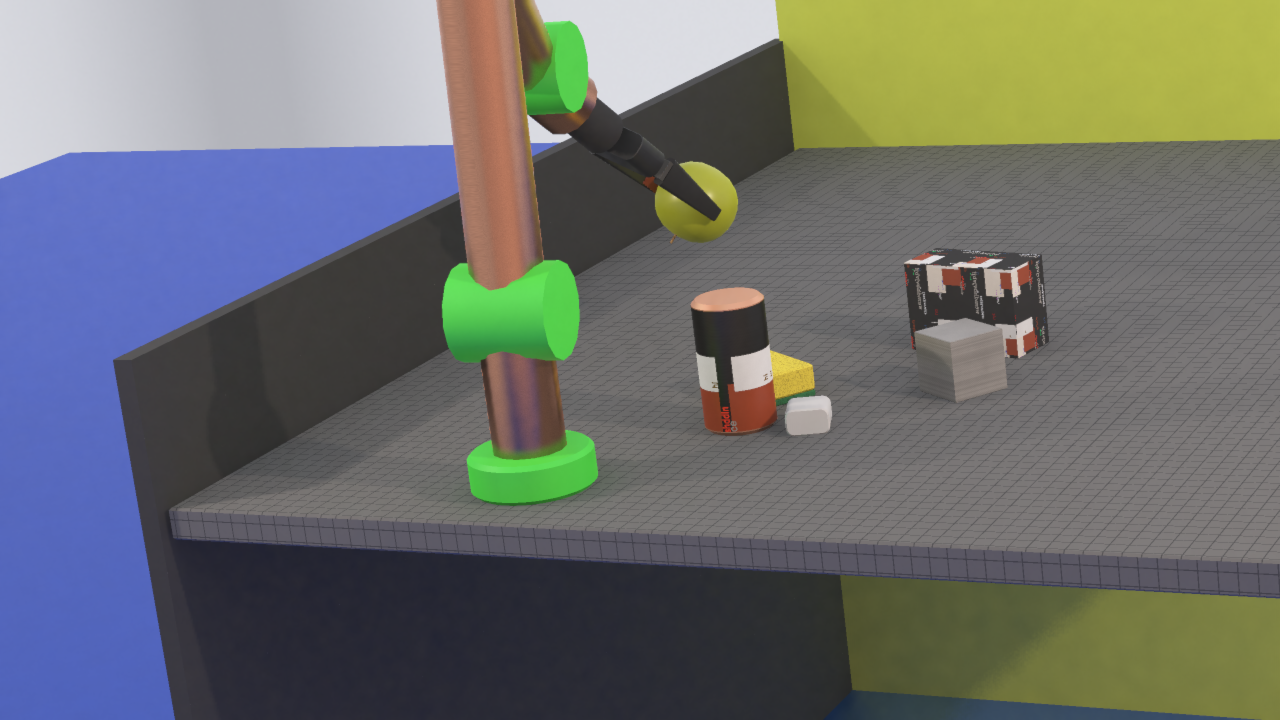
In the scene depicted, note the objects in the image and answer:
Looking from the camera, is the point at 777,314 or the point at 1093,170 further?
the point at 1093,170

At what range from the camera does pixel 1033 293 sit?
2794 mm

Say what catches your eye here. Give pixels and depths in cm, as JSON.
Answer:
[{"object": "charger", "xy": [808, 416], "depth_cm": 262.2}, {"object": "box", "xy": [980, 294], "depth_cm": 278.8}]

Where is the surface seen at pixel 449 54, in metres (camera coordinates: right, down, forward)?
(-0.159, -0.255, 2.468)

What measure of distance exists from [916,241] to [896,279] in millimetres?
163

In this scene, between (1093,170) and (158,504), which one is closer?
(158,504)

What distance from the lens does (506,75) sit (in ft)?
8.096

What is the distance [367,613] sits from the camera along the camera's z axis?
9.683 feet

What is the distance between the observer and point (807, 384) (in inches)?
107.75

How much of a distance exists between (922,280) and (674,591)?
848 millimetres

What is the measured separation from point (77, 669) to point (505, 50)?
7.495 feet

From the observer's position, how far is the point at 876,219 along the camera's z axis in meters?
3.404

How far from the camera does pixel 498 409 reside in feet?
8.317

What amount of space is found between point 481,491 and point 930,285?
0.530m

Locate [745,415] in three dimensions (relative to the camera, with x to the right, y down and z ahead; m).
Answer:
(0.094, 0.050, 2.643)

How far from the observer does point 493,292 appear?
2502 mm

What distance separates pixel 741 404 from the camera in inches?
103.92

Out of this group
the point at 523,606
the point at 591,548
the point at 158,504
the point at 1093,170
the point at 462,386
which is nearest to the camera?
the point at 591,548
